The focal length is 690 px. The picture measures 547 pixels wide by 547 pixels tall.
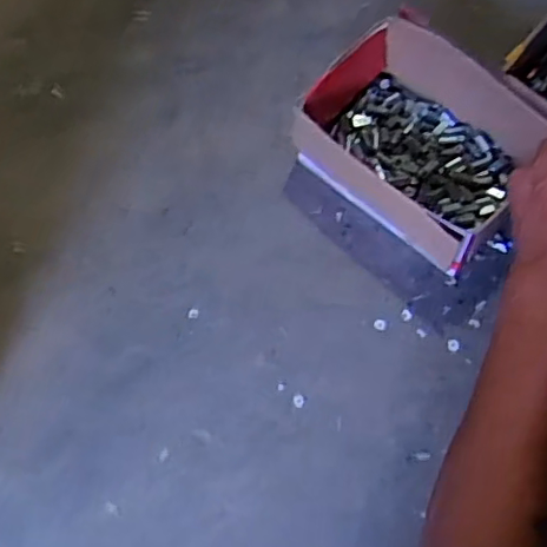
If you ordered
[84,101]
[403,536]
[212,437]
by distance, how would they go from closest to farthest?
[403,536] < [212,437] < [84,101]

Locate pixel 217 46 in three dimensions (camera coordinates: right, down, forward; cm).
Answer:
(-11.6, -47.2, 142.6)

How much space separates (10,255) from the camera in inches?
49.20

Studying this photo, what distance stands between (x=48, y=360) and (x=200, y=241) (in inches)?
13.35

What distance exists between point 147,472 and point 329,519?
0.984 feet

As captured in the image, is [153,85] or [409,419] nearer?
[409,419]

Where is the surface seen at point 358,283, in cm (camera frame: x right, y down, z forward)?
(14.9, 1.7, 121.0)

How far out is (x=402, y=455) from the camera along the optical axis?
1.12 meters

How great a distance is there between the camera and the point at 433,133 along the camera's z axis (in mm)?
1256

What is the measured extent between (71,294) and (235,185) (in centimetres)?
37.1

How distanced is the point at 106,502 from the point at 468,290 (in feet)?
2.27

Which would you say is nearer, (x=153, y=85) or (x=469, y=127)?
(x=469, y=127)

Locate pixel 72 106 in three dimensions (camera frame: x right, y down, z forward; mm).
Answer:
(-396, -329, 1354)

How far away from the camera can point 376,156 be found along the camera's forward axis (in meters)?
1.23

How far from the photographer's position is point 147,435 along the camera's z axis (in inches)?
45.71

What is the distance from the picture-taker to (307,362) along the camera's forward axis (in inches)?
46.55

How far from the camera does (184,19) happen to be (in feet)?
4.68

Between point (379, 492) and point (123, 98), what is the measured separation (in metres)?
0.88

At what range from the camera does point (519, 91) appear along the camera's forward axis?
110.3 cm

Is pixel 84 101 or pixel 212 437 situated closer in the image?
pixel 212 437

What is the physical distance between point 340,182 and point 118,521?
662 mm

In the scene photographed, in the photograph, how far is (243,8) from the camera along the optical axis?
145.9 centimetres

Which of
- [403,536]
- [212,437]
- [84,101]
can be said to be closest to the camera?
[403,536]
